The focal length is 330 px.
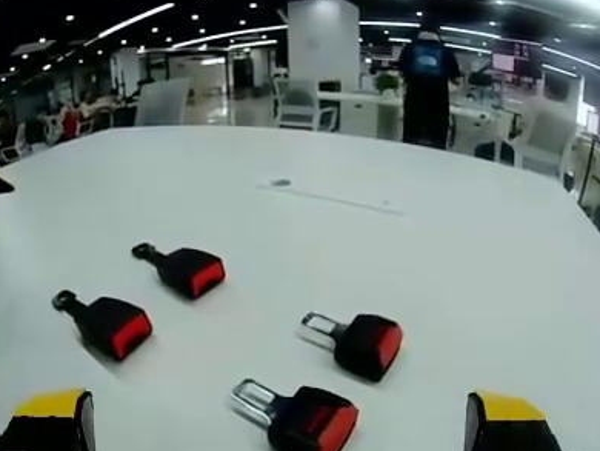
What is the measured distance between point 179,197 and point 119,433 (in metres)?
0.502

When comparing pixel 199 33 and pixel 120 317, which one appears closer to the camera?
pixel 120 317

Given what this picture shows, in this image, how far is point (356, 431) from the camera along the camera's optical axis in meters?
0.194

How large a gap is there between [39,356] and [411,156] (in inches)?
40.76

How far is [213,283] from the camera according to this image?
1.131 ft

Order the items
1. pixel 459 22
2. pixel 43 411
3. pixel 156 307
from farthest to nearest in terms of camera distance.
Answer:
1. pixel 459 22
2. pixel 156 307
3. pixel 43 411

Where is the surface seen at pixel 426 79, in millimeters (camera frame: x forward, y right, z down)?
(2409, 1087, -1241)

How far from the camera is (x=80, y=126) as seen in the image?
3805 millimetres

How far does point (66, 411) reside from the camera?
0.052m

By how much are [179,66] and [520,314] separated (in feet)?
22.955

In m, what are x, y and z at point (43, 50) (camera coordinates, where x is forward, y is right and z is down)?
(4.118, -4.743, -3.596)

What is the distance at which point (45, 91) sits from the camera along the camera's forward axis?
13.781 ft

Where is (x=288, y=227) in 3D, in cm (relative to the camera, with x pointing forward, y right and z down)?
(49.5, -1.7, 0.2)

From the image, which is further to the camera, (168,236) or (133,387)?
(168,236)

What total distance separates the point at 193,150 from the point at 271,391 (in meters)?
0.962

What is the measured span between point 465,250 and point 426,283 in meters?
0.125

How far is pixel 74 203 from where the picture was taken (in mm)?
621

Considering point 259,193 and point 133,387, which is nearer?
point 133,387

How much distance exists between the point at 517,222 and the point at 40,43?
7302 millimetres

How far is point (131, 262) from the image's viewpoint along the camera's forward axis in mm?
396

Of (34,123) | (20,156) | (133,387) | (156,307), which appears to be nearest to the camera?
(133,387)

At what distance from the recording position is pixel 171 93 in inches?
64.63

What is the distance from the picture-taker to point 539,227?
1.738 feet
